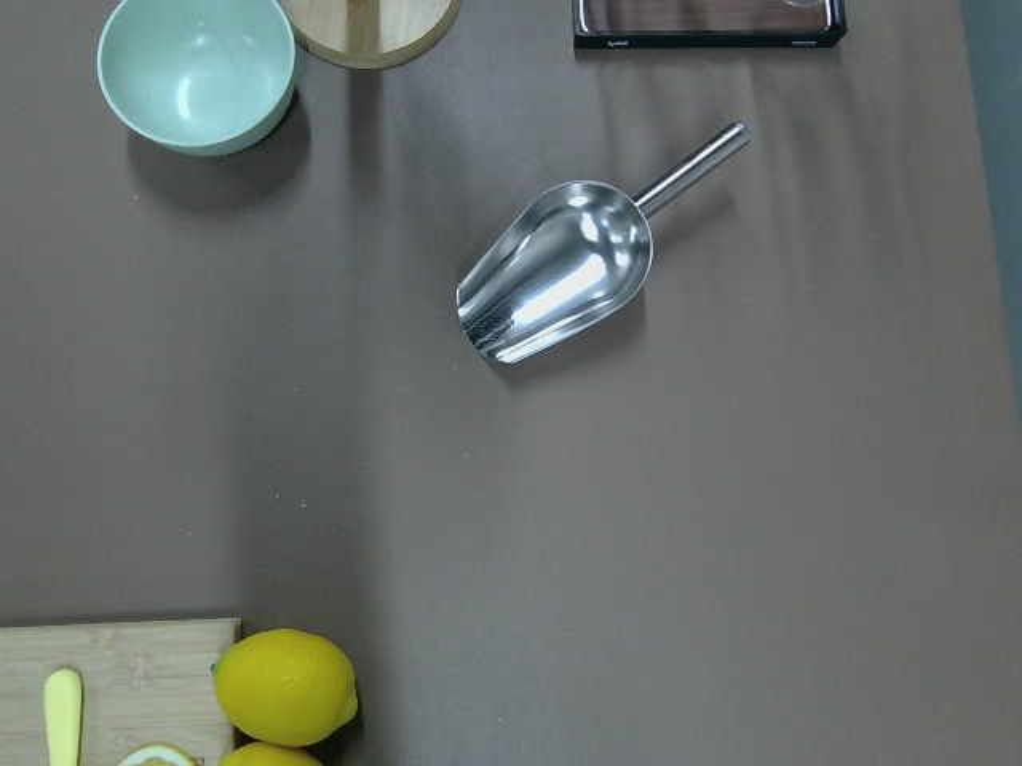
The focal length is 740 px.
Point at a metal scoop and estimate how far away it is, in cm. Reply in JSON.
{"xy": [569, 262], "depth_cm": 52.2}
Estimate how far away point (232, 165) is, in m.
0.551
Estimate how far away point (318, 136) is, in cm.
55.6
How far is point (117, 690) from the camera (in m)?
0.476
